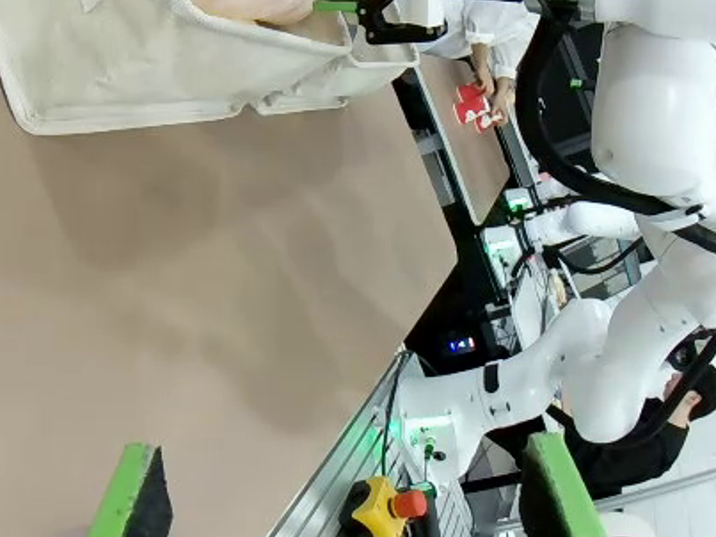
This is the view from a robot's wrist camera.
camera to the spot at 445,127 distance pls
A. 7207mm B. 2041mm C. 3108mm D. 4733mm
B
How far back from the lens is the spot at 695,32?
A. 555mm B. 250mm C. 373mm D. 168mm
C
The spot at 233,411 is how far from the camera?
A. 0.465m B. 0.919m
A
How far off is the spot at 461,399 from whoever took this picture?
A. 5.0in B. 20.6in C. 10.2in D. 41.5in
D
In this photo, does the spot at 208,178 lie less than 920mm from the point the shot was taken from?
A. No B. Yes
B
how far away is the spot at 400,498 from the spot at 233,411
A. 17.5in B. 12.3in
A
